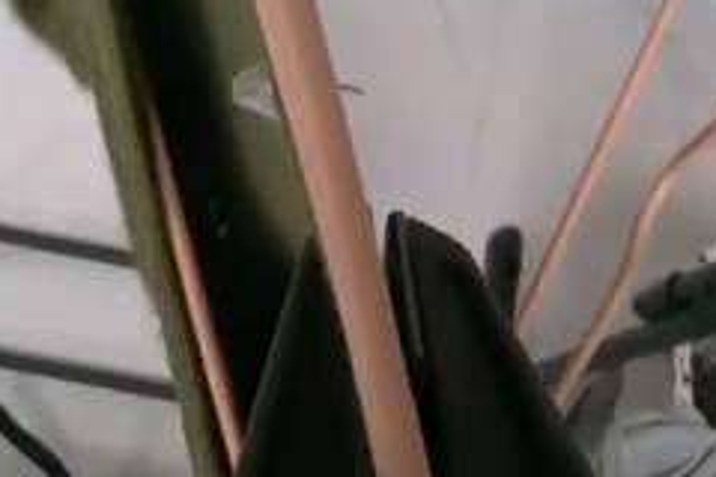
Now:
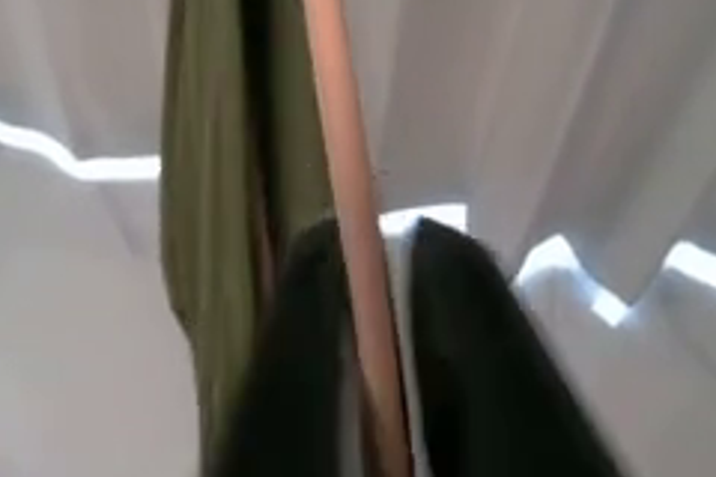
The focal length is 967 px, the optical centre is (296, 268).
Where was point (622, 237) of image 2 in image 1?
out of view
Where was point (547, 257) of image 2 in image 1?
out of view
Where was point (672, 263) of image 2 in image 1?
out of view
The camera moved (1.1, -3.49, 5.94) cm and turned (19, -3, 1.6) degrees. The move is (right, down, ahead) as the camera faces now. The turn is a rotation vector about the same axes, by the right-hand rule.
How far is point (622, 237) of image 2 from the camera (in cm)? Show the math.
Match in image 1: out of view, so can't triangulate
Estimated depth: about 119.4 cm
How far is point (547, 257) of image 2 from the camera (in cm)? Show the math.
Match in image 1: out of view, so can't triangulate
Estimated depth: about 126.9 cm
